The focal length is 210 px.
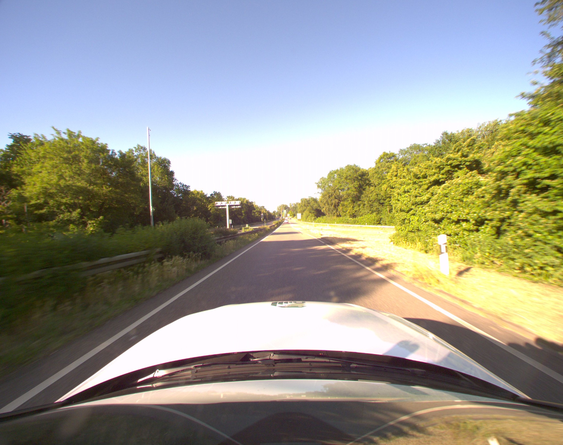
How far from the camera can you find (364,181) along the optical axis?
244 ft

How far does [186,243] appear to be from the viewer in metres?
7.83

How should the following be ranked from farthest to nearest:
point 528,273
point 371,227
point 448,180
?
1. point 371,227
2. point 448,180
3. point 528,273

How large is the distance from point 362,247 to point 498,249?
607 cm

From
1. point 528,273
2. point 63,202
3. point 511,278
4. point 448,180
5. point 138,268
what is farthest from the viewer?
point 63,202

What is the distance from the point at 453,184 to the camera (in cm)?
1049

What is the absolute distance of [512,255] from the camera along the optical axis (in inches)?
248

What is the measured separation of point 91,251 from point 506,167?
34.8ft

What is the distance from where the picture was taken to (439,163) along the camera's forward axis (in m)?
11.6

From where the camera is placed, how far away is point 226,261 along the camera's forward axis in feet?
28.5

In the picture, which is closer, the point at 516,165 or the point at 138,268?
the point at 138,268

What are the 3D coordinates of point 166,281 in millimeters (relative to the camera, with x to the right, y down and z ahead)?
(-3177, 1587, 5637)

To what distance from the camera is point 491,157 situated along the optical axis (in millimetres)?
6638

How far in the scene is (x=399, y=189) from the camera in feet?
51.8

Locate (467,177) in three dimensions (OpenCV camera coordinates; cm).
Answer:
(885, -210, 1025)

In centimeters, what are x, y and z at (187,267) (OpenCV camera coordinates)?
(-323, 149, 695)

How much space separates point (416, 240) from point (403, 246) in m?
1.62

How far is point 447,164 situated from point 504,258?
6621mm

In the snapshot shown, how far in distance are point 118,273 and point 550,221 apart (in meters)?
11.0

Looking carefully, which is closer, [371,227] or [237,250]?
[237,250]

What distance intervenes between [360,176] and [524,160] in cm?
7306

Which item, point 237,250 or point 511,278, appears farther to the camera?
point 237,250

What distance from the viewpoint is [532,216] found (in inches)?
240
